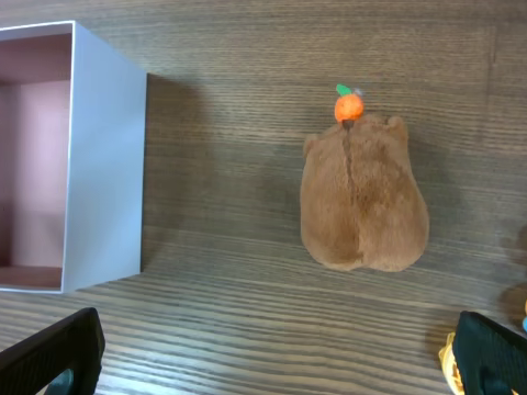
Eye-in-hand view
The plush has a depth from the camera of 207 millimetres.
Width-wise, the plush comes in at 74 millimetres.
